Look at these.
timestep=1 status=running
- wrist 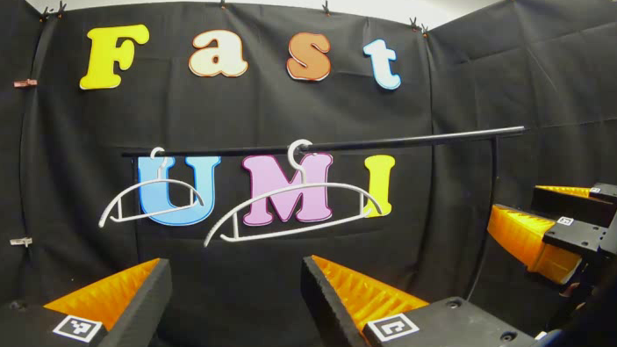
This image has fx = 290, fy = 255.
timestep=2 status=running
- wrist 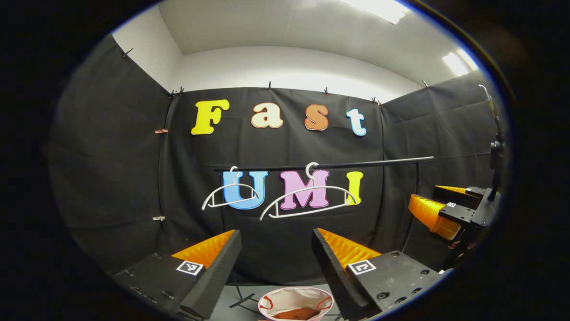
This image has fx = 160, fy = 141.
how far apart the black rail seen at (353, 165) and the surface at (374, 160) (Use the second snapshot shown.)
895 mm
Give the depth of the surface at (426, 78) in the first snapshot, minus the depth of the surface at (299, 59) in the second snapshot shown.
-263 mm
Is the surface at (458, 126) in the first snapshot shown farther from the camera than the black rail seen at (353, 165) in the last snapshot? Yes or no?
yes
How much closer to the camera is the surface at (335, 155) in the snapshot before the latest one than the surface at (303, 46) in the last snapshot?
489 mm
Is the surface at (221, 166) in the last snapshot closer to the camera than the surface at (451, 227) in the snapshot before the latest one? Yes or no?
yes
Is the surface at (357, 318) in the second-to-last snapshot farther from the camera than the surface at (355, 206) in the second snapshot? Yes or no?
no
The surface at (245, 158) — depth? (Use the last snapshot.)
1037 mm
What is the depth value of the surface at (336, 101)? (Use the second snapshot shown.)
1228 mm
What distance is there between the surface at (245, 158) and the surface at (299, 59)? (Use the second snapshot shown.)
1649 mm
